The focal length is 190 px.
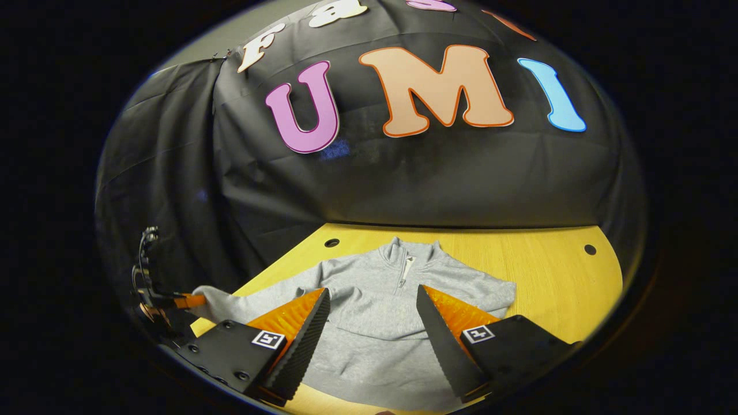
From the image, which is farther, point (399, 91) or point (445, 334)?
point (399, 91)

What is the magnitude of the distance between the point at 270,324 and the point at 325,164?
0.555 meters

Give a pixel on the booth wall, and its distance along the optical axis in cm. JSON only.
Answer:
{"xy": [403, 184], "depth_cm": 53.2}

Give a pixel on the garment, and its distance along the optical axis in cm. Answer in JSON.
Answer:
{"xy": [375, 311], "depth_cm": 30.3}

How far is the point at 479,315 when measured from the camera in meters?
0.083

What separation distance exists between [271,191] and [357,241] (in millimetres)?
392

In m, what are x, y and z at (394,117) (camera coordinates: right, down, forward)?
(0.067, -0.286, 0.435)

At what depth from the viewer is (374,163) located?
1.741 feet

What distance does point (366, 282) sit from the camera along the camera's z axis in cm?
39.1

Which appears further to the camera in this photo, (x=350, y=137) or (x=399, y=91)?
(x=350, y=137)

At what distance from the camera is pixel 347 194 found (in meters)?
0.616

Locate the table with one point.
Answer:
(553, 271)

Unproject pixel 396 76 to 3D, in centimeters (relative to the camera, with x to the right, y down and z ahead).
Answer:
(7.1, -41.1, 36.5)

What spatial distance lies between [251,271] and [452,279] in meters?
0.973

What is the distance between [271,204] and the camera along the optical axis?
66.6 centimetres

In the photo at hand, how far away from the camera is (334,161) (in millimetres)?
556

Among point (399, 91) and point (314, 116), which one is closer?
point (399, 91)

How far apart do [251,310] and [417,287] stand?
394 mm

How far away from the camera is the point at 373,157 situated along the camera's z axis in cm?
52.2

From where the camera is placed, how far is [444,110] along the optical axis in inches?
14.98
